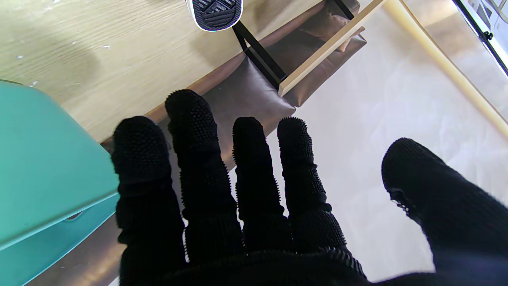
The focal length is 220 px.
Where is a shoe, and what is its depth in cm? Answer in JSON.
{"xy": [216, 13], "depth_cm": 24.8}
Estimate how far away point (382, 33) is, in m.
0.784
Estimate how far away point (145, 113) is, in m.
0.472
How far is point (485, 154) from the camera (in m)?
0.803
